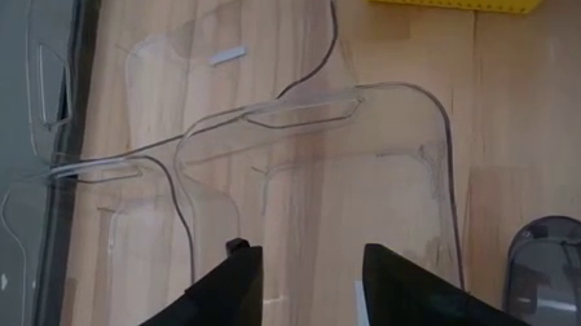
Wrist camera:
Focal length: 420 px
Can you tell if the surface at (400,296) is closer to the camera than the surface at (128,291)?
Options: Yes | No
Yes
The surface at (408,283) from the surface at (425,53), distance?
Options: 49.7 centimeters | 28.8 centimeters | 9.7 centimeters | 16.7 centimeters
28.8 centimeters
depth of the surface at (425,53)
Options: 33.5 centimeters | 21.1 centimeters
33.5 centimeters
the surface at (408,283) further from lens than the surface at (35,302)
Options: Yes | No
No
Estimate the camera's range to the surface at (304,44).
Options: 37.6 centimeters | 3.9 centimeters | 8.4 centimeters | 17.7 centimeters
37.6 centimeters
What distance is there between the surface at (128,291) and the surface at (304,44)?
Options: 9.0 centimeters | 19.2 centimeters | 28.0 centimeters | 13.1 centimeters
28.0 centimeters
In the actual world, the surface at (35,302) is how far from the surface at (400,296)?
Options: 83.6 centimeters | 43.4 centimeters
43.4 centimeters
